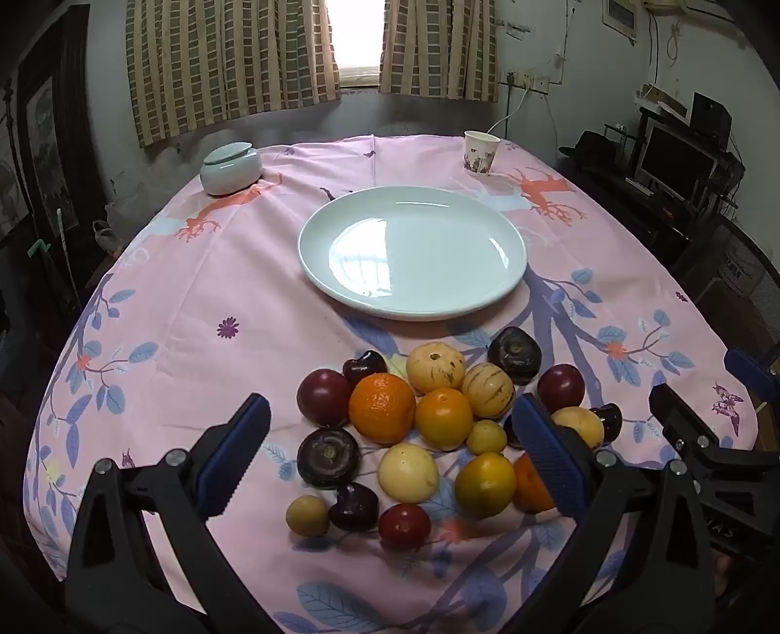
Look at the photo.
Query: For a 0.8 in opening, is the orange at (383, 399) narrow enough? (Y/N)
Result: N
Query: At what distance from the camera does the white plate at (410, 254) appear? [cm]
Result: 34.0
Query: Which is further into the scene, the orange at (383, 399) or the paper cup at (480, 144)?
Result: paper cup
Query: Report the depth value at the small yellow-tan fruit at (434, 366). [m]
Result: 0.204
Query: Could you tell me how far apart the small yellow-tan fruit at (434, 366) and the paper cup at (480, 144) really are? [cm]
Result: 46.7
